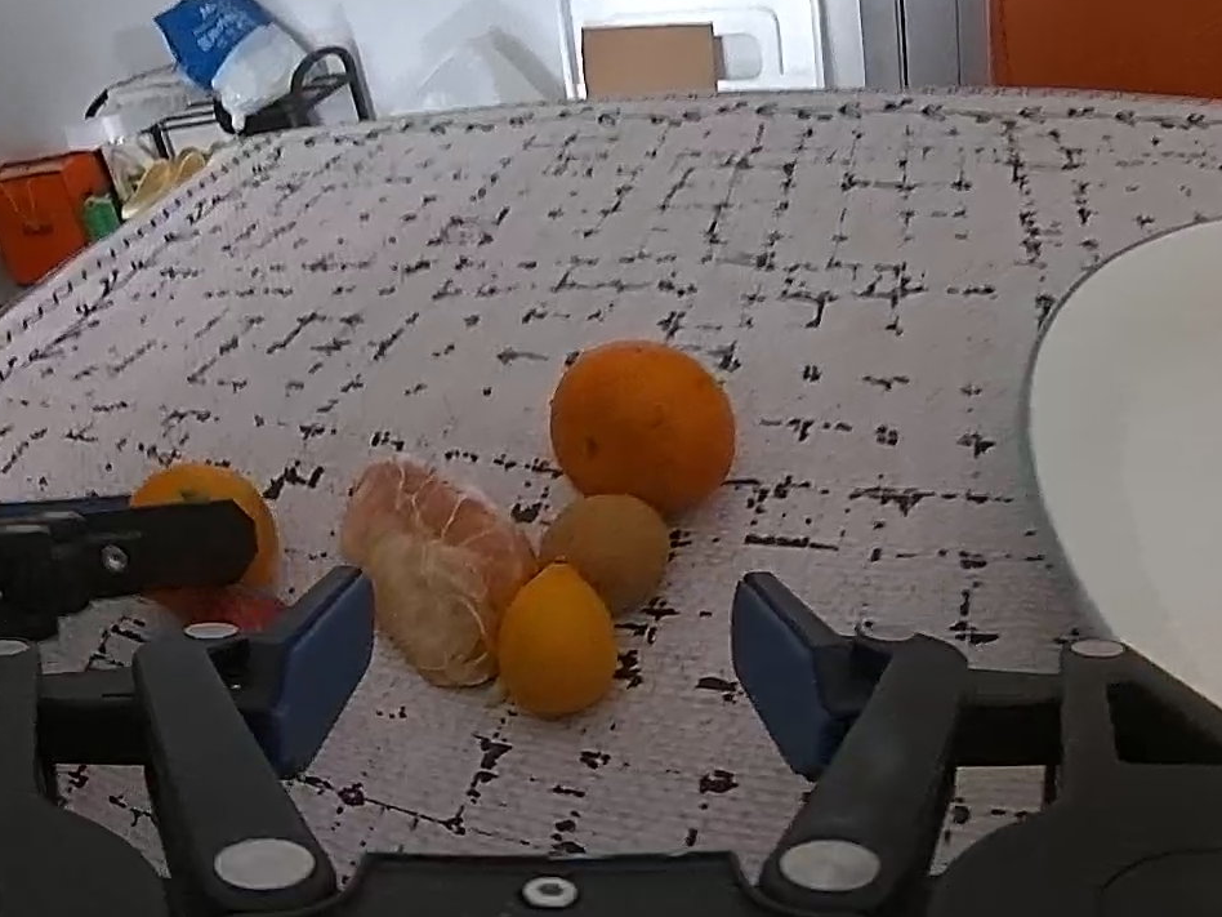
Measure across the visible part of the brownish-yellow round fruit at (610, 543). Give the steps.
Actual size ~ 2.5 cm
Edges: (566, 508), (659, 582)
Apparent size = sqrt((659 - 566)**2 + (582 - 508)**2) = 119 px
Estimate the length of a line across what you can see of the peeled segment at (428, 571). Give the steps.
Actual size ~ 4.0 cm
Edges: (398, 648), (463, 485)
Apparent size = sqrt((463 - 398)**2 + (648 - 485)**2) = 175 px
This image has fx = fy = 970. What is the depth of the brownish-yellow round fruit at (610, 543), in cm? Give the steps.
Distance from the camera = focal length * actual size / apparent size = 970 * 2.5 / 119 = 20.4 cm
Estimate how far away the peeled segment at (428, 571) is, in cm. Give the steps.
Distance from the camera = focal length * actual size / apparent size = 970 * 4.0 / 175 = 22.2 cm
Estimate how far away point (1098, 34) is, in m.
0.534
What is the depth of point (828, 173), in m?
0.360
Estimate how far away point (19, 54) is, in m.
2.199
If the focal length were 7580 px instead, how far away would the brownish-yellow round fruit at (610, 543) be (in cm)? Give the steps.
Distance from the camera = focal length * actual size / apparent size = 7580 * 2.5 / 119 = 159.2 cm
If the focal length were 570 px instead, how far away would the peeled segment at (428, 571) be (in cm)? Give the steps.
Distance from the camera = focal length * actual size / apparent size = 570 * 4.0 / 175 = 13.0 cm
